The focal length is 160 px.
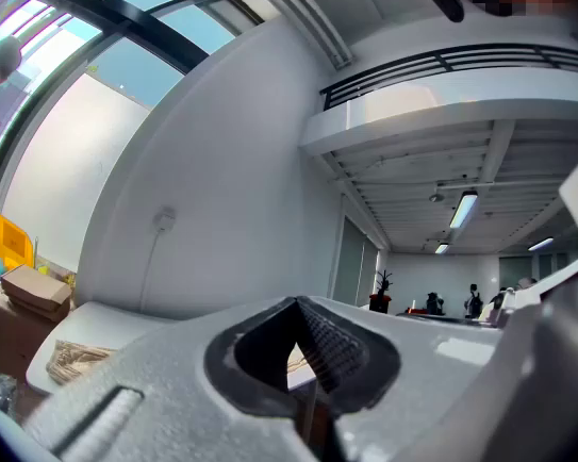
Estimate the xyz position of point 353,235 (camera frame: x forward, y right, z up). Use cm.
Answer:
(324.7, 137.4, -11.2)

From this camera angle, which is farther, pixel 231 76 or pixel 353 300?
pixel 353 300

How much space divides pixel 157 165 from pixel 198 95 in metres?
0.560

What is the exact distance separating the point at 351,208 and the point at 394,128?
1799 millimetres

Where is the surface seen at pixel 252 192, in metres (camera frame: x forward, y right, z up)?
(1.175, -0.275, 0.292)

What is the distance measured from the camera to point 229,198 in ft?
3.412

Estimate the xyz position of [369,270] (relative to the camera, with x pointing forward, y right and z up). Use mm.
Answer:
(4317, 2344, -1194)

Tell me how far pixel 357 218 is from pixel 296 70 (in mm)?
2710

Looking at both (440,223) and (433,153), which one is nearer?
(433,153)

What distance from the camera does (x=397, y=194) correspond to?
7.507 ft

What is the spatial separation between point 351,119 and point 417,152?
37.33 inches

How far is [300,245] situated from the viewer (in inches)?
63.51

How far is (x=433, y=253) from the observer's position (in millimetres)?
4138

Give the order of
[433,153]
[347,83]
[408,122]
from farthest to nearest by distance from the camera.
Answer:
[347,83], [433,153], [408,122]

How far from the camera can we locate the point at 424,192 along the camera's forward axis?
6.557 ft

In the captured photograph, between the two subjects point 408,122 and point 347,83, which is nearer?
point 408,122

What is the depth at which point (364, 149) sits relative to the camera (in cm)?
164.7

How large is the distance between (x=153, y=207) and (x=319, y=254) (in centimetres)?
166.2

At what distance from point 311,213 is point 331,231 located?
0.531 meters

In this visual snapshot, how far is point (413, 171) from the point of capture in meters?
1.694

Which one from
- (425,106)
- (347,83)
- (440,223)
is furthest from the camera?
(440,223)

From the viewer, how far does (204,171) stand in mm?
902

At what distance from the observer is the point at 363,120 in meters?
1.088
